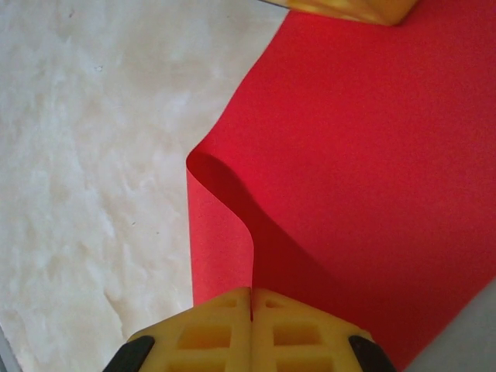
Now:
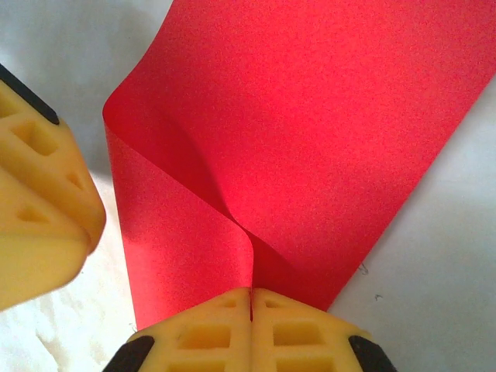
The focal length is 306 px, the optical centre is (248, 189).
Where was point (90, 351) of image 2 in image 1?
[156, 310]
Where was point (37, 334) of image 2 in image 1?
[105, 293]
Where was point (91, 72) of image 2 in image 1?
[186, 52]
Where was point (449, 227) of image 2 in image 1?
out of view
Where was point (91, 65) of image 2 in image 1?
[188, 46]
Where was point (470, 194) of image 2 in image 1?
out of view
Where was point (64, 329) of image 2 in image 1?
[132, 288]
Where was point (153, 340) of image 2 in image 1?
on the gripper
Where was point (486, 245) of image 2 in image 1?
out of view
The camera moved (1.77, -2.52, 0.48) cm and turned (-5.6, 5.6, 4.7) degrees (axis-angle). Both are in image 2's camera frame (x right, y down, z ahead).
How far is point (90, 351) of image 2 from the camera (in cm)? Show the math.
In image 1: (156, 310)
Lens distortion: small
Corrected for the turn = (156, 310) rotated by (5.6, -5.6, -4.7) degrees = (135, 288)
Disparity in y = 288 − 351 = -63 px
Pixels from centre = 288 − 189 = 99 px
Depth = (focal length × move down − pixels from centre × move ahead) / disparity = (306 × (-2.52) − 99 × 0.48) / (-63) = (-771.12 − 47.52) / (-63) = -818.64 / (-63) = 13.0 cm
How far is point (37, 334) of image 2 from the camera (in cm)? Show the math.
In image 1: (105, 293)
Lens distortion: small
Corrected for the turn = (105, 293) rotated by (5.6, -5.6, -4.7) degrees = (80, 278)
Disparity in y = 278 − 334 = -56 px
Pixels from centre = 278 − 189 = 89 px
Depth = (focal length × move down − pixels from centre × move ahead) / disparity = (306 × (-2.52) − 89 × 0.48) / (-56) = (-771.12 − 42.72) / (-56) = -813.84 / (-56) = 14.5 cm
